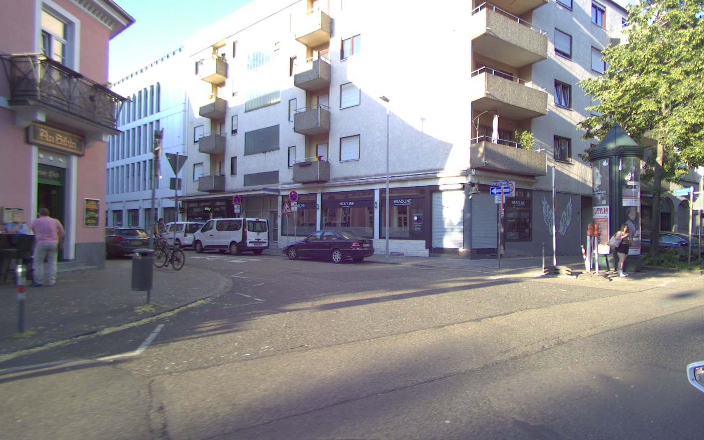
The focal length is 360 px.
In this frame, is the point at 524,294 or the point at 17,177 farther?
the point at 17,177

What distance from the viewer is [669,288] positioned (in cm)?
908

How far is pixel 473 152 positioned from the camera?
16.4 metres

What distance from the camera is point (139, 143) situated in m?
35.6

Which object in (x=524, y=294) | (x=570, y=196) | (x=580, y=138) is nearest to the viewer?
(x=524, y=294)

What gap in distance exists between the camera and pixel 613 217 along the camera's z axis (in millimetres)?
12962

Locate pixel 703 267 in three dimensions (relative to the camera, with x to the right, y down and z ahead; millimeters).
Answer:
(12919, 1582, 13355)

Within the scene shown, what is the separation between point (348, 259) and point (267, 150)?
1189cm

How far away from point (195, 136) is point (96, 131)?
20158 mm

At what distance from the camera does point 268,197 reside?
2505 centimetres

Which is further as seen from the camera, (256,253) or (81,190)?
(256,253)

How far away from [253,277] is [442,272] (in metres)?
6.20

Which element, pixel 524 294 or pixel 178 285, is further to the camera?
pixel 178 285

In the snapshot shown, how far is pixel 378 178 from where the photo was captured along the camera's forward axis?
19275 millimetres

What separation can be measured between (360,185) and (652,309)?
48.8 feet

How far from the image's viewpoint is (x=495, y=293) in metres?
8.30

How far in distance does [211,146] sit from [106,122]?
16113 mm

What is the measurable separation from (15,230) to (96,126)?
3.69m

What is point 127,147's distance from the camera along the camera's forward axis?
3719 centimetres

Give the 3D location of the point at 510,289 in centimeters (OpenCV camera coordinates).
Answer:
(379, 155, 876)

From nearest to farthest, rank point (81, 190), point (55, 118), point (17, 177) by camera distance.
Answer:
point (17, 177)
point (55, 118)
point (81, 190)

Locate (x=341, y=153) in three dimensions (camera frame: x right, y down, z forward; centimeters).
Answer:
(-80, -388, 2113)

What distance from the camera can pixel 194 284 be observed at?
30.4 feet
